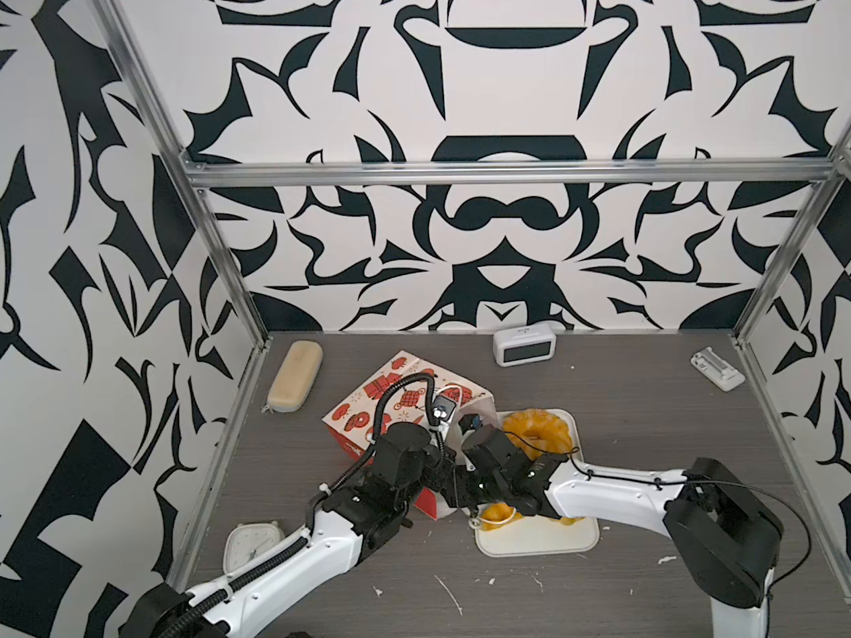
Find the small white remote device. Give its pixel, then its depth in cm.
(722, 373), 113.5 cm
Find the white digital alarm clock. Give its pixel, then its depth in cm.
(537, 344), 112.8 cm
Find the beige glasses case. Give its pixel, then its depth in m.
(297, 373), 1.108 m
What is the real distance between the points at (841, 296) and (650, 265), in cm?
36.5
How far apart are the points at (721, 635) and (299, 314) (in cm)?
106.3
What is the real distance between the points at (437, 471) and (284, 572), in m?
0.296
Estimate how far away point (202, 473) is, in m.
1.031
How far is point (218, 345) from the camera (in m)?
1.089
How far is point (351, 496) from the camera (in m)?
0.621
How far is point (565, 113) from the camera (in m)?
0.889
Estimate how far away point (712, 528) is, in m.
0.495
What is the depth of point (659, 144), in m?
0.930
